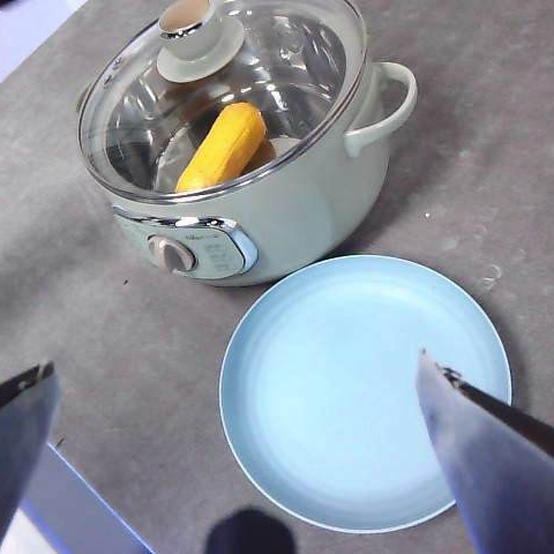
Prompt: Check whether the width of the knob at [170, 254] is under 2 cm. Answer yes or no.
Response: No

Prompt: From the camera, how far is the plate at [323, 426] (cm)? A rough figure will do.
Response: Roughly 37 cm

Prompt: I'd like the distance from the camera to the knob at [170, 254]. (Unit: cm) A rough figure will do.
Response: Roughly 39 cm

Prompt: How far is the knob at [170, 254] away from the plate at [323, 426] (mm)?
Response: Roughly 169 mm

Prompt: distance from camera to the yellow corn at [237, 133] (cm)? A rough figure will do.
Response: Roughly 45 cm

